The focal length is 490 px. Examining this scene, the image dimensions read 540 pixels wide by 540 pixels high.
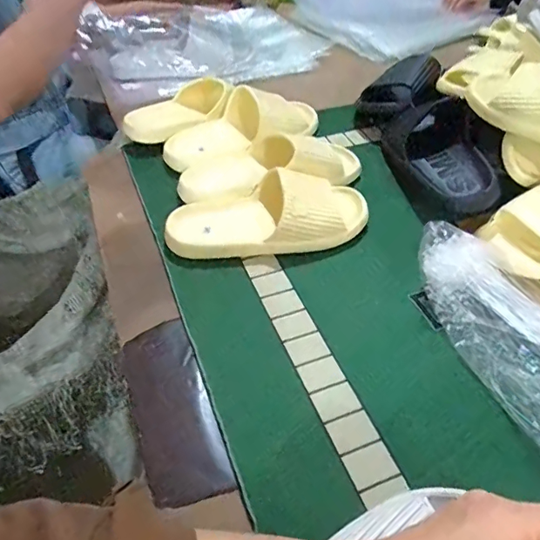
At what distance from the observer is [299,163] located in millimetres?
605

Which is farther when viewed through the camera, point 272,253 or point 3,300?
point 3,300

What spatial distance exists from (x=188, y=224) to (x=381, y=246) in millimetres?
265

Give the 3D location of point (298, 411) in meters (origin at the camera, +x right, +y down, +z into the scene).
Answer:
(0.025, 0.126, 0.433)

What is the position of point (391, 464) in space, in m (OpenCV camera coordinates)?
(0.099, 0.158, 0.397)

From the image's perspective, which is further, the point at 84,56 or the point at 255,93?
the point at 84,56

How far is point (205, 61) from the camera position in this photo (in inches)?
35.22

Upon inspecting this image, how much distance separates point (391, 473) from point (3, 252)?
2.464 ft

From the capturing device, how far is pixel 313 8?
3.954 ft

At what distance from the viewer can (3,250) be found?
849mm

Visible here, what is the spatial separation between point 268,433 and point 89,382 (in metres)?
0.398

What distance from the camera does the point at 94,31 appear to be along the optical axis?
34.28 inches

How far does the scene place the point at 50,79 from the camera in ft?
3.020

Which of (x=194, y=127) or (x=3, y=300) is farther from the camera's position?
(x=3, y=300)

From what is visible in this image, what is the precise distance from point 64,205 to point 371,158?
1.752 ft

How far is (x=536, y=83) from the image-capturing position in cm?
57.8

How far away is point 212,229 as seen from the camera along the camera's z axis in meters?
0.588

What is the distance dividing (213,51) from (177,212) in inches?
18.38

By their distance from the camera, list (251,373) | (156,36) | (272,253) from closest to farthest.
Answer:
(251,373)
(272,253)
(156,36)

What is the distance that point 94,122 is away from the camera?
103.5cm

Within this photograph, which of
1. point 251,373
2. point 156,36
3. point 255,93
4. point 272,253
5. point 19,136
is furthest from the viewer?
point 156,36

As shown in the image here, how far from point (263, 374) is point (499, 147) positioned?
0.422 meters

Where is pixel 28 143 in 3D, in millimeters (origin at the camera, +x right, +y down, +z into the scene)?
(-455, -239, 918)
